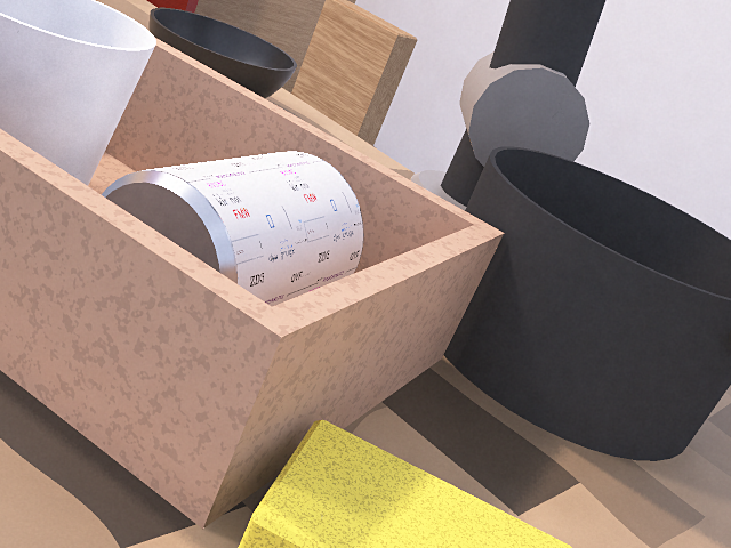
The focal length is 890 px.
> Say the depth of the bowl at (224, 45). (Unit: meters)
Close to 0.757 m.
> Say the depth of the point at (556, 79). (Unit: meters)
Close to 0.541 m.
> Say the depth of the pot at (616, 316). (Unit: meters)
Close to 0.406 m.
